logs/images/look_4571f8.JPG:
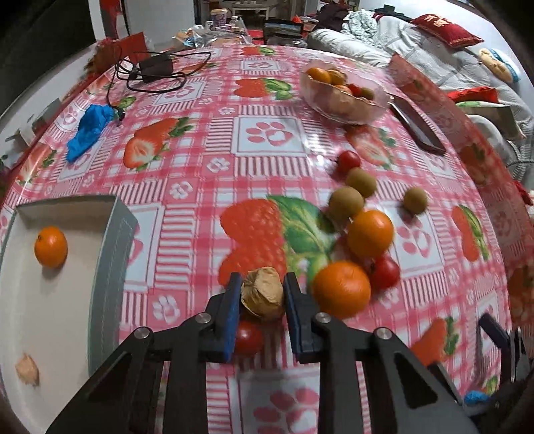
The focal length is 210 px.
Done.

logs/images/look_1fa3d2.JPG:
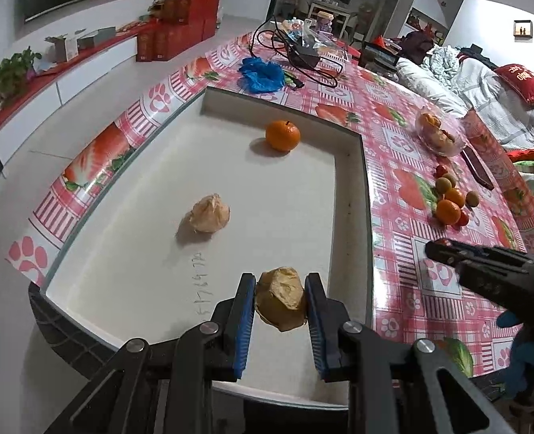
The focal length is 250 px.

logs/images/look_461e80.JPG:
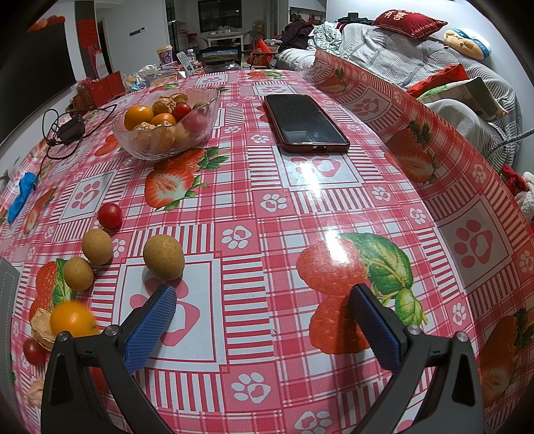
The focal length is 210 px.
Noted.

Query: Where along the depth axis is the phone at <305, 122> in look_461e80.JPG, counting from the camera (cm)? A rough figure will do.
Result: 21 cm
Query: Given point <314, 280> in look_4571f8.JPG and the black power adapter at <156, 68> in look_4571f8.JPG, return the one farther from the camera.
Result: the black power adapter at <156, 68> in look_4571f8.JPG
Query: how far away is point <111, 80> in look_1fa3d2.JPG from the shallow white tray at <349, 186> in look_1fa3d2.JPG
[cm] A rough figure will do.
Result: 188 cm
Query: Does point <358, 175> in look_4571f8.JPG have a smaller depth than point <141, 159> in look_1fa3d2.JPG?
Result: yes
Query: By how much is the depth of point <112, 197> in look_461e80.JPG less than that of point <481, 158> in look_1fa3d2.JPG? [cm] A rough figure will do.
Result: 32 cm
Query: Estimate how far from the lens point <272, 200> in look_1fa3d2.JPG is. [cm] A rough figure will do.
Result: 22 cm
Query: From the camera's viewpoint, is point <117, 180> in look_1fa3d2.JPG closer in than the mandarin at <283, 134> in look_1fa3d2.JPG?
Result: yes
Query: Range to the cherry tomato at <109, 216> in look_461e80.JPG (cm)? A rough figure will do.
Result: 13 cm
